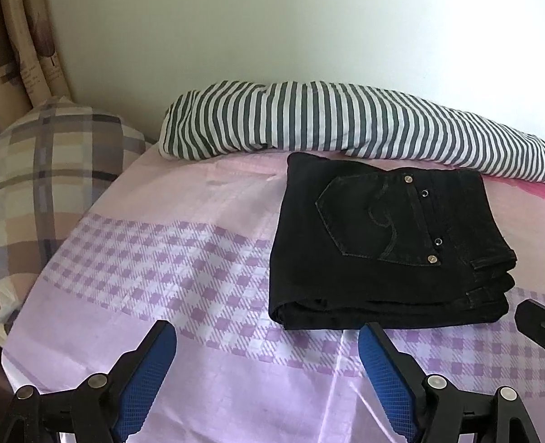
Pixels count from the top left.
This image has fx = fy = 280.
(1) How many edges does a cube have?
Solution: Twelve edges
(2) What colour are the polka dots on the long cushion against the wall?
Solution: It has black and white stripes, not polka dots.
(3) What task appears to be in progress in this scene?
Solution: Folding a garment
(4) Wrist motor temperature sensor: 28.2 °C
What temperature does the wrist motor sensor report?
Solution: The wrist motor sensor reports 28.2 °C.
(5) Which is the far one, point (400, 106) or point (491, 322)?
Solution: Point (400, 106) lies farther out.
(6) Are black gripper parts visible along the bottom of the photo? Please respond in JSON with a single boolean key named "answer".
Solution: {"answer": true}
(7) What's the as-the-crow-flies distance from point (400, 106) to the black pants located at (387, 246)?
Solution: 0.27 metres
